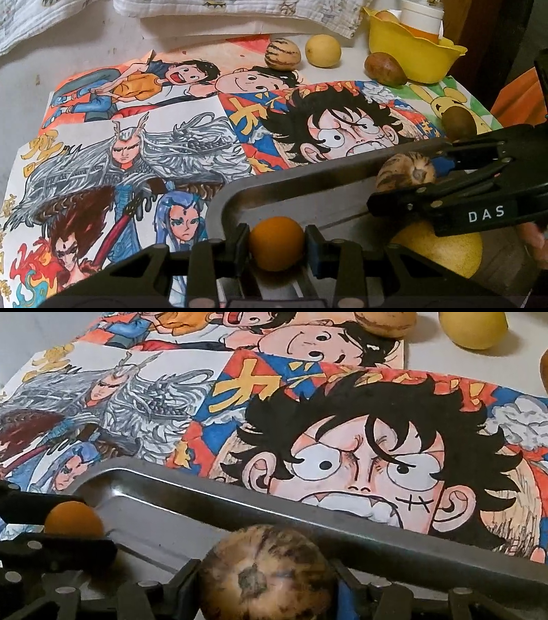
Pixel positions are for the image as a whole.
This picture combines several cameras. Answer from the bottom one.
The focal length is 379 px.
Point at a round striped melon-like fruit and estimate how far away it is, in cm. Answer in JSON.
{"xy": [266, 593], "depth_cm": 11.0}
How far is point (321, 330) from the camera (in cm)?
32.9
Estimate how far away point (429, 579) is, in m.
0.158
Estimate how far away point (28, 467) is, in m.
0.251
